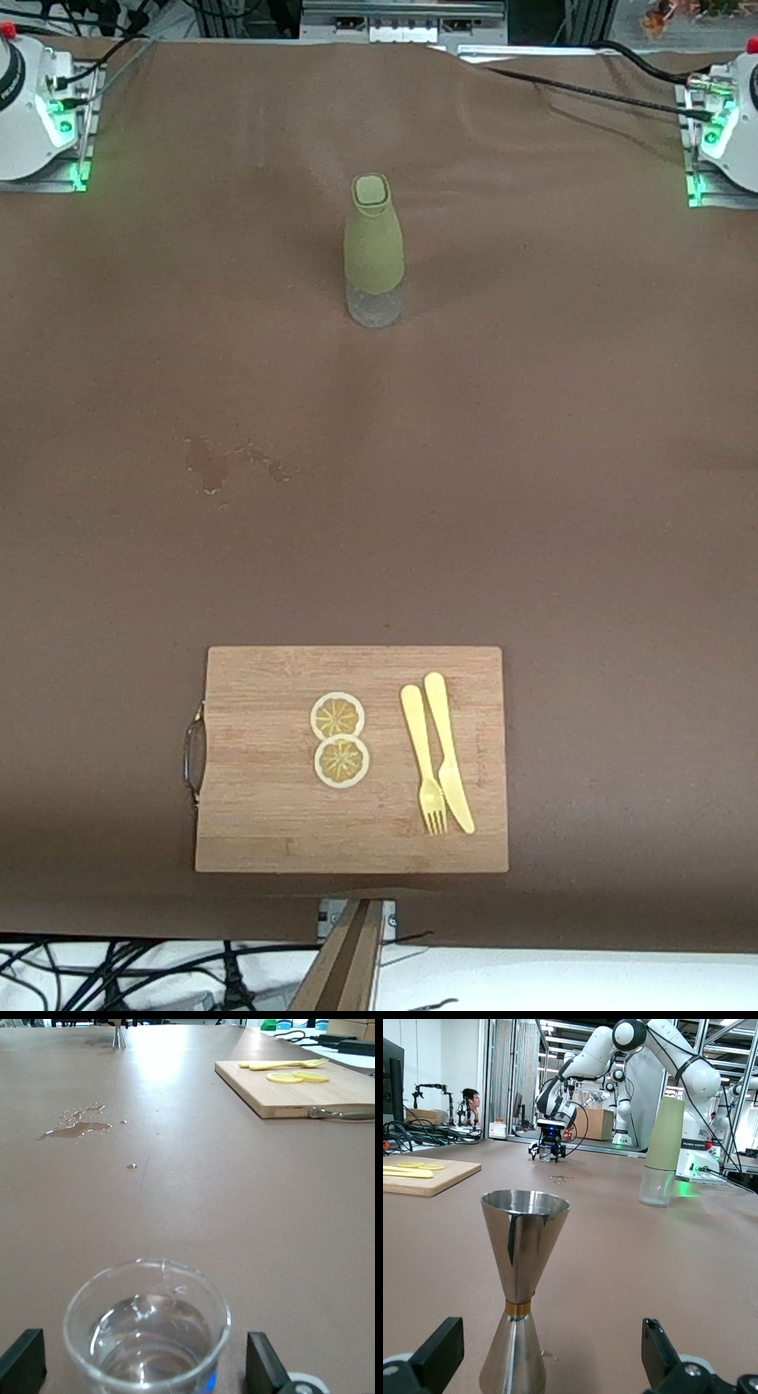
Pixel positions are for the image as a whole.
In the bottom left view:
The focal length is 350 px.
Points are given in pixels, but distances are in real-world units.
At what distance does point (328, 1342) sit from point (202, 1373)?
0.208ft

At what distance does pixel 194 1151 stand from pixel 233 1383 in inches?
9.71

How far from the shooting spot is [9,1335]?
157 mm

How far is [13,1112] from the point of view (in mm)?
458

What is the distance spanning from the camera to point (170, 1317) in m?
0.168

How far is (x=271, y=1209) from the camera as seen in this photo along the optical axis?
260 millimetres

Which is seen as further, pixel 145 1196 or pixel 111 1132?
pixel 111 1132

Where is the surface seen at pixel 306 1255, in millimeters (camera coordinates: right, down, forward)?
(73, 30, 215)

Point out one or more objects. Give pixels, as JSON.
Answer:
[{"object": "beaker", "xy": [148, 1342]}]

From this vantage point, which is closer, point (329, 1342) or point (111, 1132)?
point (329, 1342)

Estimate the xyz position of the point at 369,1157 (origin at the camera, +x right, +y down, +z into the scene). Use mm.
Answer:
(179, -48, 347)

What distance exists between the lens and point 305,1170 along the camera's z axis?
31.8 cm

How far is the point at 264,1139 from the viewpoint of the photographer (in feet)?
1.255

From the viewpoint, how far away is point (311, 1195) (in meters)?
0.281

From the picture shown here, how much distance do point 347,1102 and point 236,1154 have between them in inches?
8.27

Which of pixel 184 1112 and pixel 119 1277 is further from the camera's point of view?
pixel 184 1112

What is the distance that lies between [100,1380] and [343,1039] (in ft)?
4.025

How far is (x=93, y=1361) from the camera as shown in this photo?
0.148m
